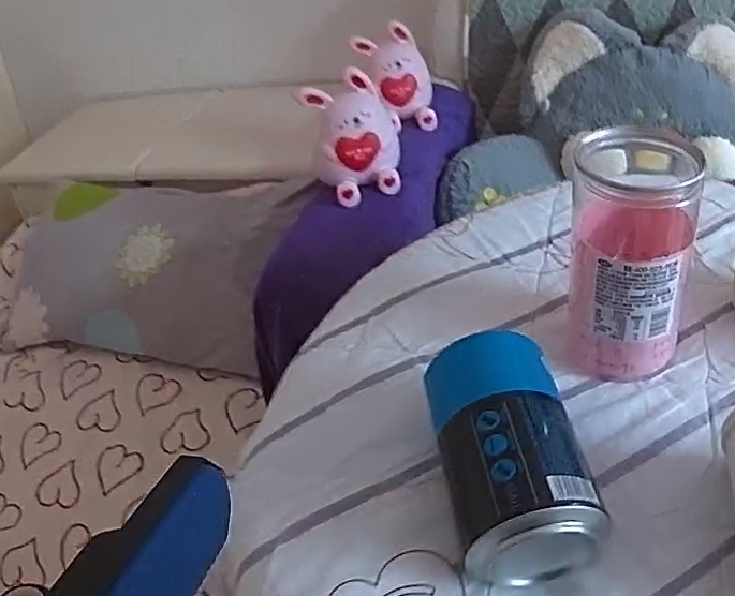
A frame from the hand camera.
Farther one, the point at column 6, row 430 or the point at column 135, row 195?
point at column 135, row 195
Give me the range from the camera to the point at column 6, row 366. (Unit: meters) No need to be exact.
1.17
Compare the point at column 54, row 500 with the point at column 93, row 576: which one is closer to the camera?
point at column 93, row 576
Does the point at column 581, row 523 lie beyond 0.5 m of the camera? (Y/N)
N.
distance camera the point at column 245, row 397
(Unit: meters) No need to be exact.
1.01
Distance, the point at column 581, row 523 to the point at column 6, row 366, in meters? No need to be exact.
1.22
